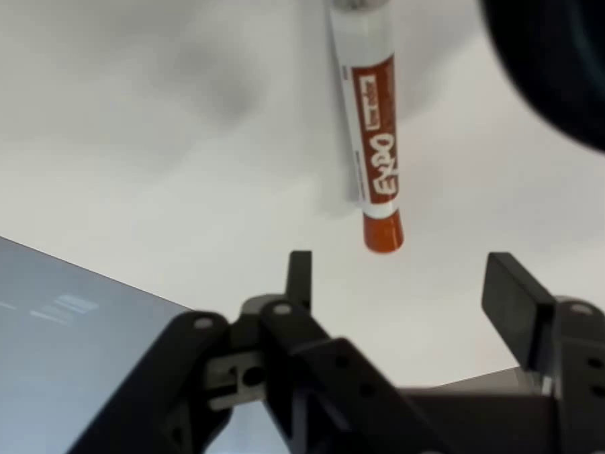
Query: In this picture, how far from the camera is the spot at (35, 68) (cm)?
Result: I'd estimate 17.1 cm.
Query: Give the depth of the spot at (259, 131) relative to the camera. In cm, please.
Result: Approximately 19.9 cm.
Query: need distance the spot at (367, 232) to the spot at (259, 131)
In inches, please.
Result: I get 2.9 in.
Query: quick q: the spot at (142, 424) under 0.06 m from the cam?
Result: no
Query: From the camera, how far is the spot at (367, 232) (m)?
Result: I'd say 0.236 m.
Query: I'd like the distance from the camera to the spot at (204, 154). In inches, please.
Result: Somewhere near 8.2 in.
